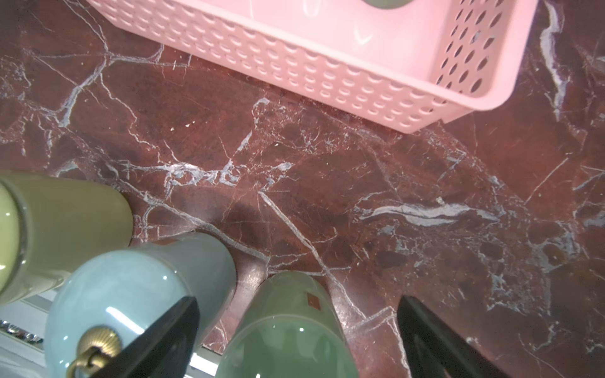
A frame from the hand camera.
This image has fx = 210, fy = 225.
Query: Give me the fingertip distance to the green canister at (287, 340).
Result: About 30 millimeters.
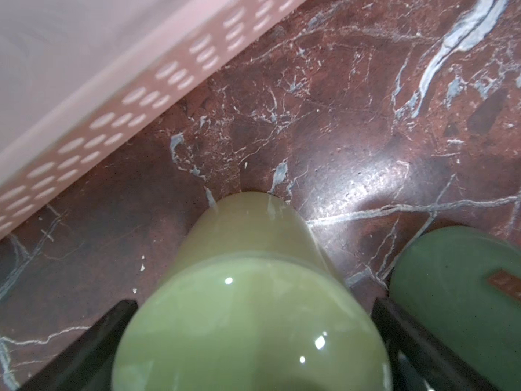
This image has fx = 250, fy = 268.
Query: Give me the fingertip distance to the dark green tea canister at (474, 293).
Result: About 99 millimeters.
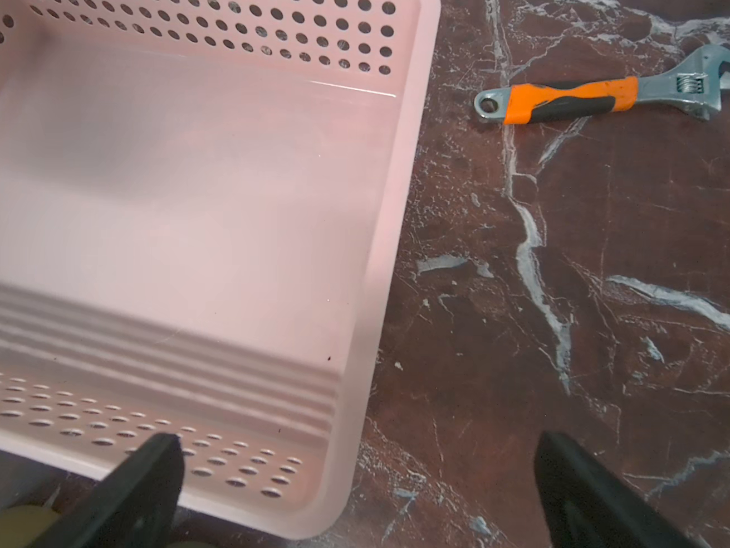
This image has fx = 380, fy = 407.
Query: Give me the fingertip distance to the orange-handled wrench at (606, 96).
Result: About 287 millimeters.
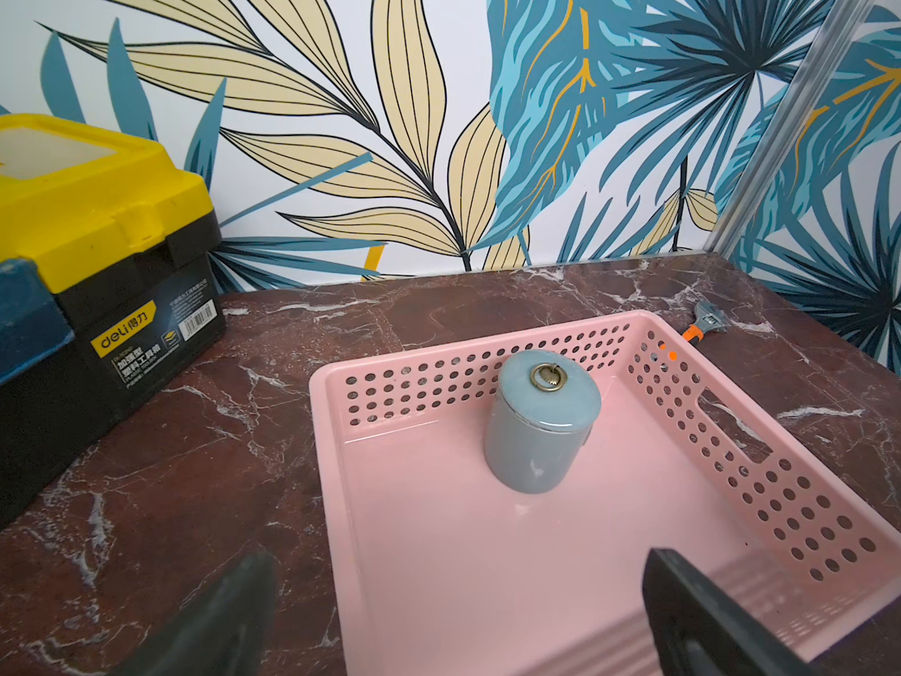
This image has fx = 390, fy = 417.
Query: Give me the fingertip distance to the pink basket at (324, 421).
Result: About 187 millimeters.
